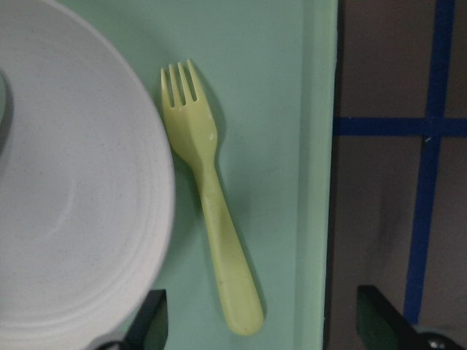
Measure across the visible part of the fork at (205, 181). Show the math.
Physical size ≈ 15.6 cm
Edges: (174, 68), (247, 335)
Apparent size = sqrt((247 - 174)^2 + (335 - 68)^2) = 277 px
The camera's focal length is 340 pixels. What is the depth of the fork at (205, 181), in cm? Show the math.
Distance = focal length * physical size / apparent size = 340 * 15.6 / 277 = 19.1 cm
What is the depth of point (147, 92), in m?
0.168
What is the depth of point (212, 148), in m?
0.183
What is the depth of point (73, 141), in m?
0.186
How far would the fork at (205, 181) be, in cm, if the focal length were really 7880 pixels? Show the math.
Distance = focal length * physical size / apparent size = 7880 * 15.6 / 277 = 443.8 cm
